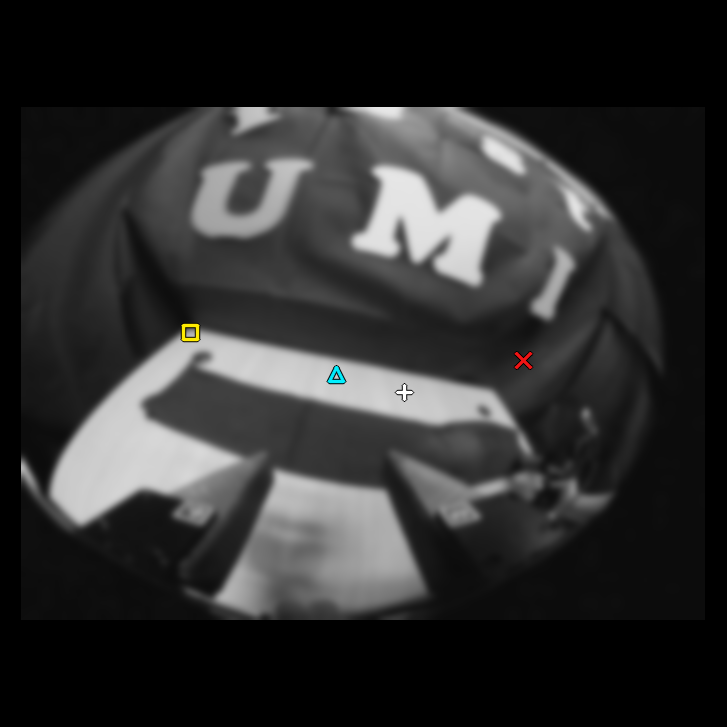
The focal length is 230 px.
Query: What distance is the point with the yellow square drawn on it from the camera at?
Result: 547 mm
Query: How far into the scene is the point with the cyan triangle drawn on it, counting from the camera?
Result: 595 mm
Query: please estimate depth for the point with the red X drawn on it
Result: 691 mm
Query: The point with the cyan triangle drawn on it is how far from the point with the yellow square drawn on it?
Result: 482 mm
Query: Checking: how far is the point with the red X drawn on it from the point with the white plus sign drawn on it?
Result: 501 mm
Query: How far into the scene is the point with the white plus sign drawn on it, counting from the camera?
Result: 611 mm
